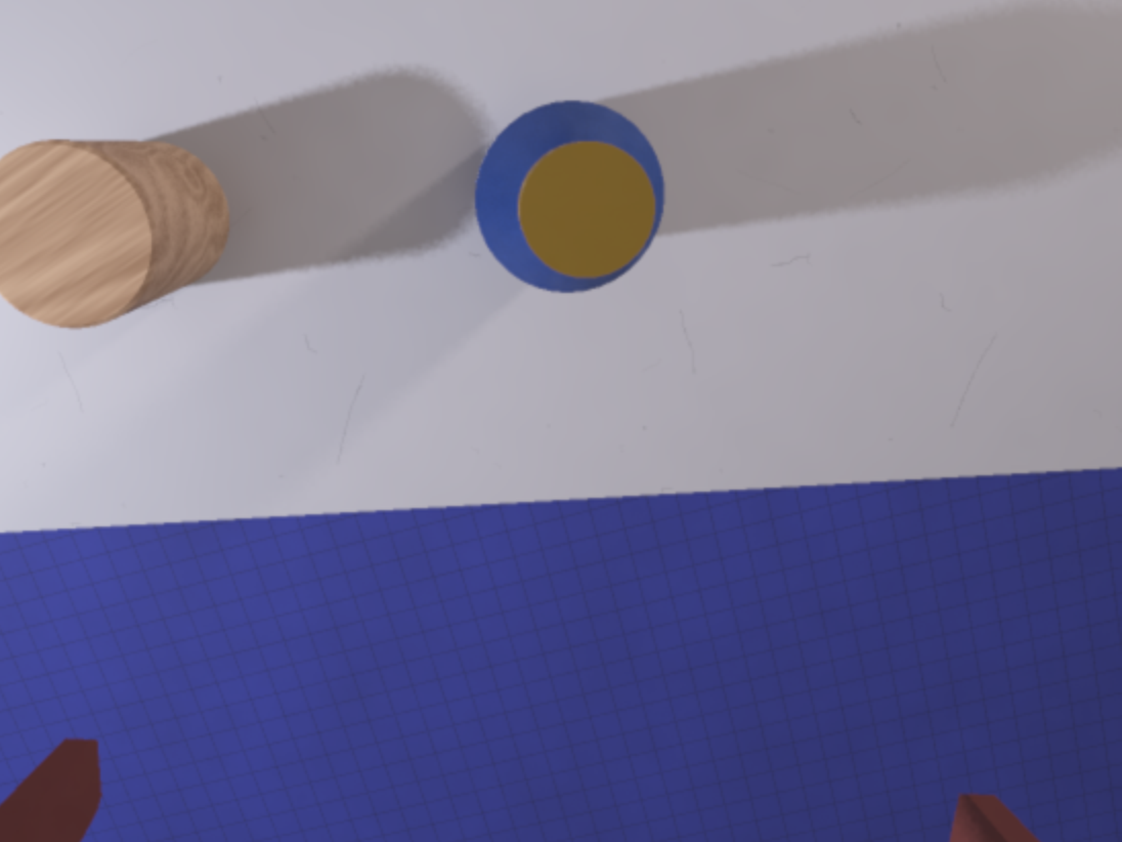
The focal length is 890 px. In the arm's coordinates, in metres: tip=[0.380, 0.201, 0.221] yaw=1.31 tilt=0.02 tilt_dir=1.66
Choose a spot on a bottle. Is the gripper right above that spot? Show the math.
Bottle: pixel (570, 195)
Spot straight below the gripper: (497, 345)
Gap right in the picture ~ 0.011 m
Gap up in the picture ~ 0.067 m
Picture right, in the arm's axes = (cos(yaw), sin(yaw)) = (cos(1.31), sin(1.31)) = (0.258, 0.966)
Picture up, in the arm's axes = (-sin(yaw), cos(yaw)) = (-0.966, 0.258)
Move = gap right * picture right + gap up * picture up = 0.011 * (0.258, 0.966) + 0.067 * (-0.966, 0.258) = (-0.062, 0.028) m
Goal = tip + move = (0.380, 0.201) + (-0.062, 0.028) = (0.318, 0.229) m
Length of the move = sqrt((-0.062)**2 + 0.028**2) = 0.068 m
Lined up (within 0.02 m)? 0.068 >= 0.02, so no
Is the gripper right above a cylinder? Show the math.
Cylinder: pixel (97, 226)
Spot straight below the gripper: (497, 345)
Gap right in the picture ~ -0.124 m
Gap up in the picture ~ 0.050 m
Picture right, in the arm's axes = (cos(yaw), sin(yaw)) = (cos(1.31), sin(1.31)) = (0.258, 0.966)
Picture up, in the arm's axes = (-sin(yaw), cos(yaw)) = (-0.966, 0.258)
Move = gap right * picture right + gap up * picture up = -0.124 * (0.258, 0.966) + 0.050 * (-0.966, 0.258) = (-0.080, -0.107) m
Goal = tip + move = (0.380, 0.201) + (-0.080, -0.107) = (0.300, 0.094) m
Length of the move = sqrt((-0.080)**2 + (-0.107)**2) = 0.134 m
Lined up (within 0.02 m)? 0.134 >= 0.02, so no
